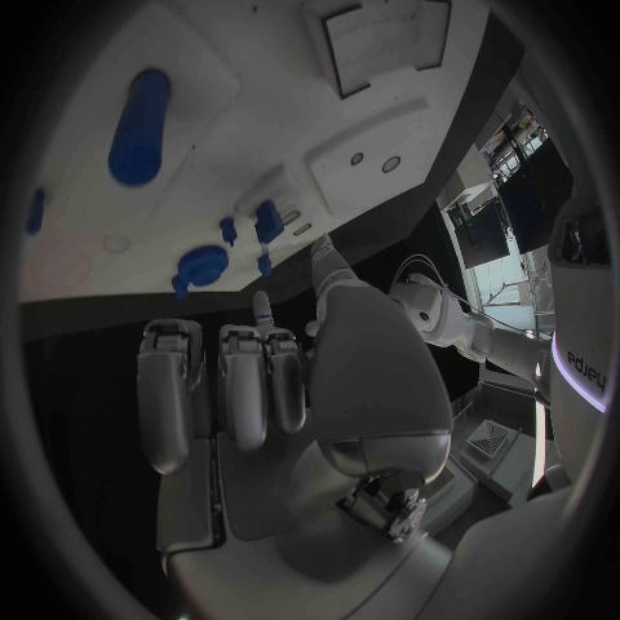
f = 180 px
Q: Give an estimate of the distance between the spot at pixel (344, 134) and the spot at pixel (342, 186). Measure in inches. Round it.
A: 2 in
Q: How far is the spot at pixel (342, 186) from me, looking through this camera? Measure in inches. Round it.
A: 7 in
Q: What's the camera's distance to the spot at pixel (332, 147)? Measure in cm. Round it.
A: 11 cm
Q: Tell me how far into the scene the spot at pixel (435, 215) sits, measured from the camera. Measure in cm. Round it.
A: 107 cm
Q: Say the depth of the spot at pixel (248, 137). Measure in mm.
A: 85 mm
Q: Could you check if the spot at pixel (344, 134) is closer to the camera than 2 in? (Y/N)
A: N
